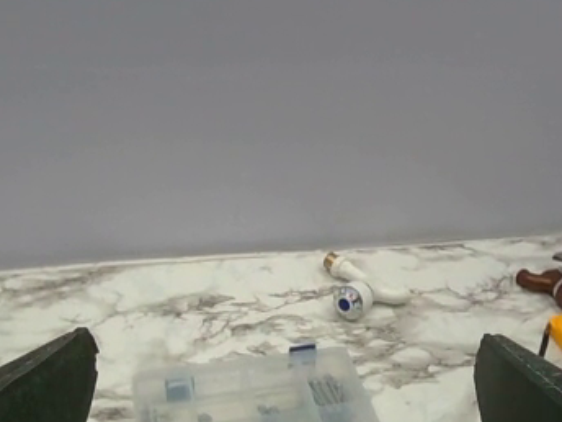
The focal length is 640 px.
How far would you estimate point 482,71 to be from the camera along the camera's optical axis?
2.363 ft

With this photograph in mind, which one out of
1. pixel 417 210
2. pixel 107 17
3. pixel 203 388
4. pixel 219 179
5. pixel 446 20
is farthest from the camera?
pixel 417 210

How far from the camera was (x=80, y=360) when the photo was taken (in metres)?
0.143

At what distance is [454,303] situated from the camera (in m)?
0.737

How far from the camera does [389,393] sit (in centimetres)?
61.1

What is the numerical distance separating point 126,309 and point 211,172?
0.577 ft

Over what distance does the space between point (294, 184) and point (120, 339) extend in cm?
26.2

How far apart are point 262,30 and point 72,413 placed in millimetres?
556

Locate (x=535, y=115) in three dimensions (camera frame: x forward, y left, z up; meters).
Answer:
(0.766, -0.305, 0.114)

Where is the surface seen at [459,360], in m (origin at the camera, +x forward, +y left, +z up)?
(0.657, -0.189, -0.158)

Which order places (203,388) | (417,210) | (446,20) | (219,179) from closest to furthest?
1. (203,388)
2. (446,20)
3. (219,179)
4. (417,210)

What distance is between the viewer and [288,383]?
567mm

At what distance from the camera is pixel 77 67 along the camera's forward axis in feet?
2.070

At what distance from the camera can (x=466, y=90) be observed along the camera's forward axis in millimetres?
730

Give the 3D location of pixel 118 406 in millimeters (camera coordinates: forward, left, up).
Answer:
(578, 149, -179)

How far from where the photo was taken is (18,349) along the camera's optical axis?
630mm

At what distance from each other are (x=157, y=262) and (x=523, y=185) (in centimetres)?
47.4

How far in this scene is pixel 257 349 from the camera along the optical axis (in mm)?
653

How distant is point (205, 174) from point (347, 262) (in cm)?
19.3

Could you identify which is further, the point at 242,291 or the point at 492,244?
the point at 492,244

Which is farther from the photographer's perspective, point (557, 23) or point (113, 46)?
point (557, 23)

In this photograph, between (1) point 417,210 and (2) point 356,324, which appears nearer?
(2) point 356,324

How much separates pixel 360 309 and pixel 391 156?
18.9 centimetres
